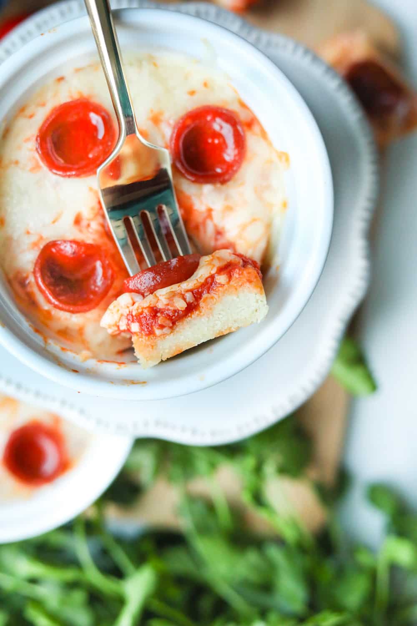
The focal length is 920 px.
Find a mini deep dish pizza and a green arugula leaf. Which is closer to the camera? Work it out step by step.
Mini deep dish pizza: at (190, 307), depth ≈ 26.8 cm
Green arugula leaf: at (352, 369), depth ≈ 34.1 cm
Comparison: 26.8 < 34.1
Answer: mini deep dish pizza
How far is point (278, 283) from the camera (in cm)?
28.6
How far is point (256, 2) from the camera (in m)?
0.358
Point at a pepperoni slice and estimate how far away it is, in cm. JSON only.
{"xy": [76, 138], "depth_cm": 28.4}
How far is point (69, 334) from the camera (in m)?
0.288
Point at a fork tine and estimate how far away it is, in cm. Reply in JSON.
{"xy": [125, 246], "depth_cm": 28.6}
